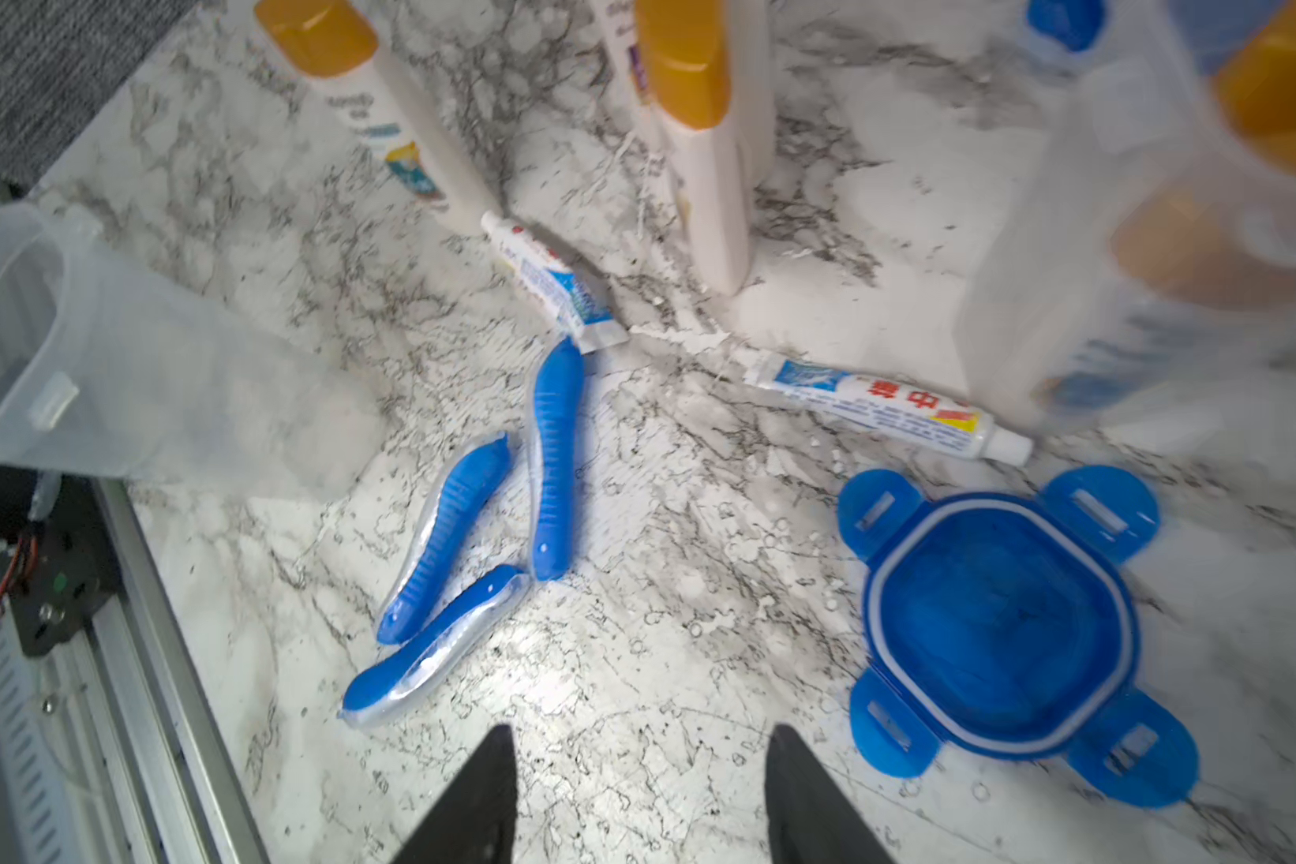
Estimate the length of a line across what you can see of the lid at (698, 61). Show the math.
Actual size ≈ 2.3 cm
Edges: (644, 67), (728, 59)
Apparent size = sqrt((728 - 644)^2 + (67 - 59)^2) = 84 px
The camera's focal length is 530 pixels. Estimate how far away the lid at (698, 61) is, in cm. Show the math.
Depth = focal length * actual size / apparent size = 530 * 2.3 / 84 = 14.5 cm
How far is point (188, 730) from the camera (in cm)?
28.4
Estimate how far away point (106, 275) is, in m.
0.181
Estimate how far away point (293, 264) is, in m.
0.341
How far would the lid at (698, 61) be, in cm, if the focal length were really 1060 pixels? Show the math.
Depth = focal length * actual size / apparent size = 1060 * 2.3 / 84 = 29.0 cm
